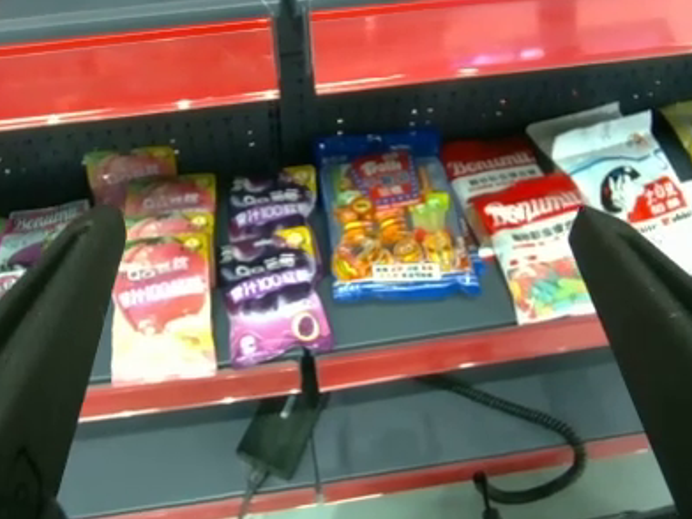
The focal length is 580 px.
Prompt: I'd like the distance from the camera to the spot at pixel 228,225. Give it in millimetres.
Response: roughly 701 millimetres

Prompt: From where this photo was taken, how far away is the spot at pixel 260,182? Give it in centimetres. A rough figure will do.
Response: roughly 73 centimetres

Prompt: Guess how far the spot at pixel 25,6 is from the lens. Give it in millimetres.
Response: roughly 280 millimetres

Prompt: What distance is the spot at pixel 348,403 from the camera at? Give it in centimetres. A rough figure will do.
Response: roughly 100 centimetres

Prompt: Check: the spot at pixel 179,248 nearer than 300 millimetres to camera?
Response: no

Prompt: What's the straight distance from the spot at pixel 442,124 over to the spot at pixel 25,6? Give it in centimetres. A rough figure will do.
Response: roughly 58 centimetres

